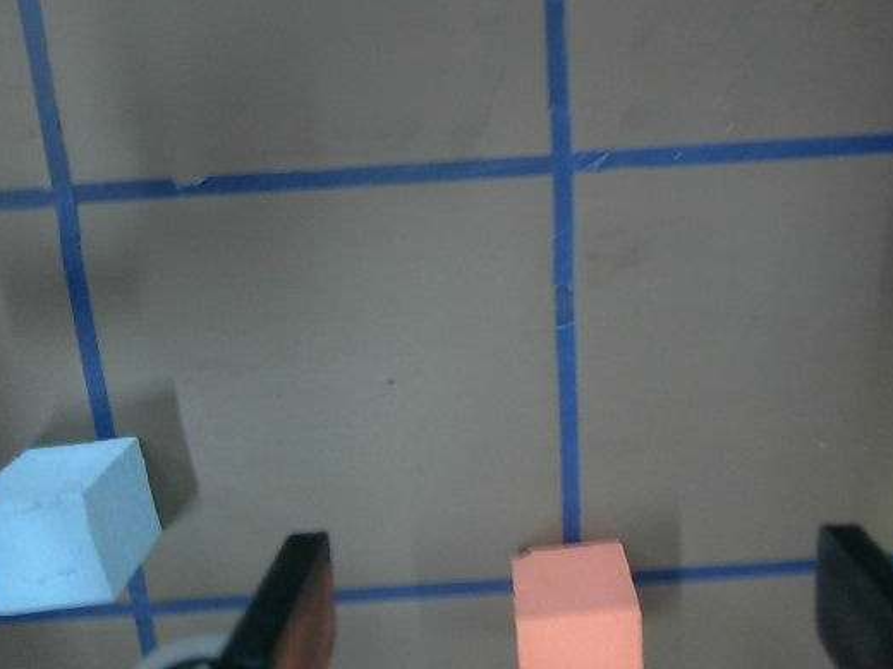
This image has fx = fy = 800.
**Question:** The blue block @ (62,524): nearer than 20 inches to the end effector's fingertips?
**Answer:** yep

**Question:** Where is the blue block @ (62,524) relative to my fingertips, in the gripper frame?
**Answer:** 8.6 inches left; 3.4 inches down; 7.7 inches forward

